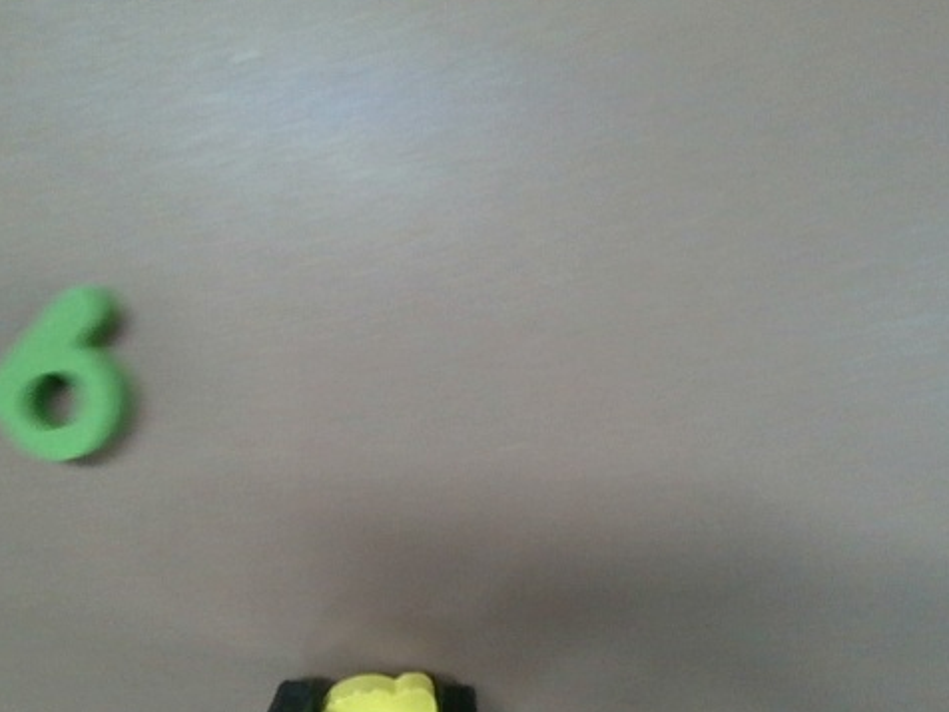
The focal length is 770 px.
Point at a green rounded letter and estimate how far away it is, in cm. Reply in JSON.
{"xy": [56, 385], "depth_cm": 15.6}
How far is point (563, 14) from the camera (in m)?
0.14
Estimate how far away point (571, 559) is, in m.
0.16
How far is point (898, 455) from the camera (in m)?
0.15
